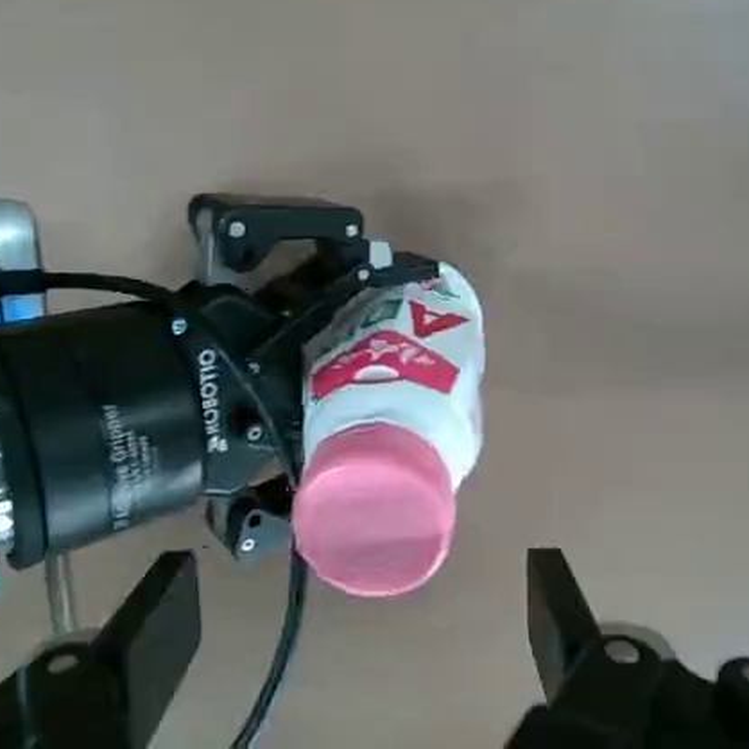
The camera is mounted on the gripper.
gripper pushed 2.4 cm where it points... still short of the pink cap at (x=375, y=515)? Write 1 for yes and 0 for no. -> 0
